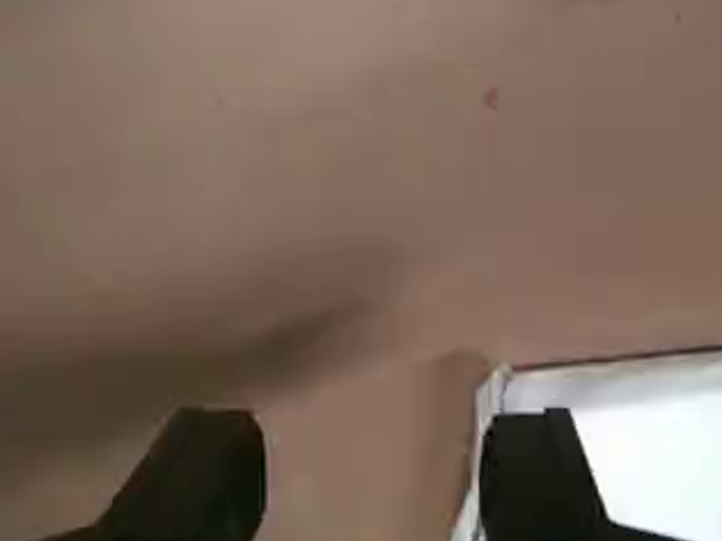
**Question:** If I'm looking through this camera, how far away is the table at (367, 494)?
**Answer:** 25.1 cm.

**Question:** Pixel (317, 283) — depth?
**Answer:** 21.6 cm.

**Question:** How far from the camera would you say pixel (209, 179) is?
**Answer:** 19.4 cm.

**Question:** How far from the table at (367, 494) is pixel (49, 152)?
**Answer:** 12.8 cm.

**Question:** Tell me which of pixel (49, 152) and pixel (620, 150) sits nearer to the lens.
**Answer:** Pixel (49, 152).

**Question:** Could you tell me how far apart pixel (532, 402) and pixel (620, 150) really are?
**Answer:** 7.4 cm.

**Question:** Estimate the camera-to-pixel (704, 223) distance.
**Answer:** 25.5 cm.

